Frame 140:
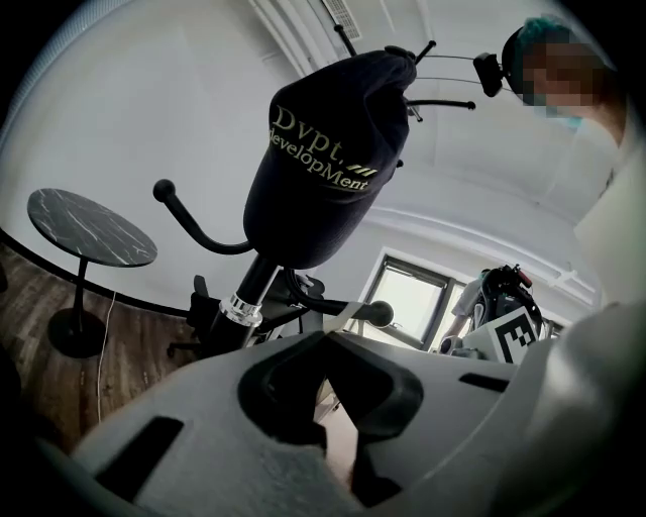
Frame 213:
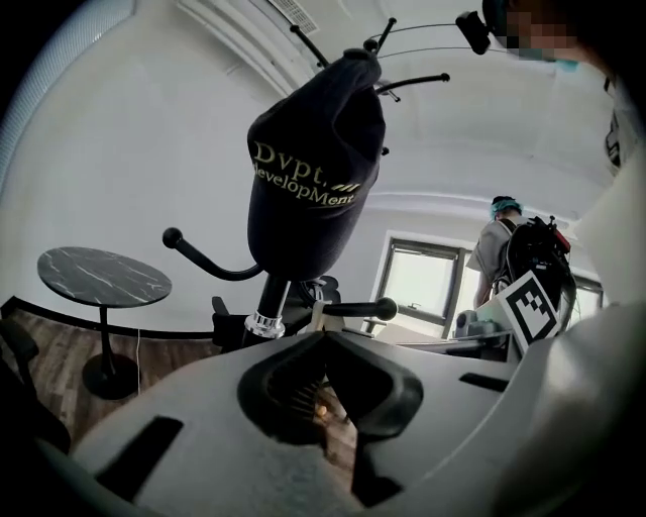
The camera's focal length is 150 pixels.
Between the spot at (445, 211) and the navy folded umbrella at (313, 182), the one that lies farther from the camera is the spot at (445, 211).
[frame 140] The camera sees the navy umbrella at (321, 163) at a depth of 0.09 m.
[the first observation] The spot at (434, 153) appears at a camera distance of 1.63 m.
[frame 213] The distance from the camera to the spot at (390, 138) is 1.89 m.
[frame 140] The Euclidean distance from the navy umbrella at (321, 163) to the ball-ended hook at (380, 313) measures 0.12 m.
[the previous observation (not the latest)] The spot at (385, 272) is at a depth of 1.96 m.
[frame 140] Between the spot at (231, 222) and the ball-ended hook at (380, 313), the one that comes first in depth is the ball-ended hook at (380, 313).
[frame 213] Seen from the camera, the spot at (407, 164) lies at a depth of 1.72 m.
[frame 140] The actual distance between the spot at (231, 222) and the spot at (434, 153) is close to 2.72 m.
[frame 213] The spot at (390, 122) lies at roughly 1.67 m from the camera.
